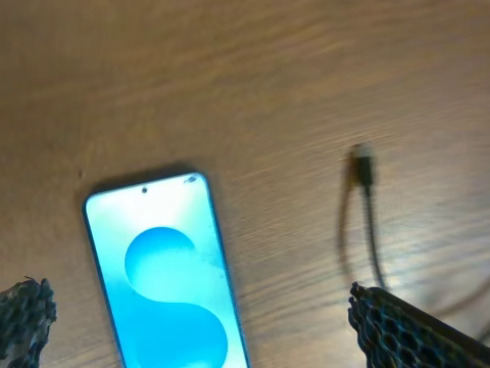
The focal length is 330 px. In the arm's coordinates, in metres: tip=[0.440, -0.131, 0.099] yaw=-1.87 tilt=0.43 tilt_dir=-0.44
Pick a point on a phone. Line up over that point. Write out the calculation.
Phone: pixel (150, 219)
Where the gripper would land: (195, 235)
Gap right in the picture ≈ -0.027 m
Gap up in the picture ≈ 0.009 m
Picture right, in the arm's axes = (cos(yaw), sin(yaw)) = (cos(-1.87), sin(-1.87)) = (-0.295, -0.956)
Picture up, in the arm's axes = (-sin(yaw), cos(yaw)) = (0.956, -0.295)
Move = gap right × picture right + gap up × picture up = -0.027 × (-0.295, -0.956) + 0.009 × (0.956, -0.295) = (0.017, 0.023) m
Goal = tip + move = (0.440, -0.131) + (0.017, 0.023) = (0.457, -0.108) m
Length of the move = √(0.017² + 0.023²) = 0.029 m
Already lined up (within 0.02 m)? 0.029 ≥ 0.02, so no
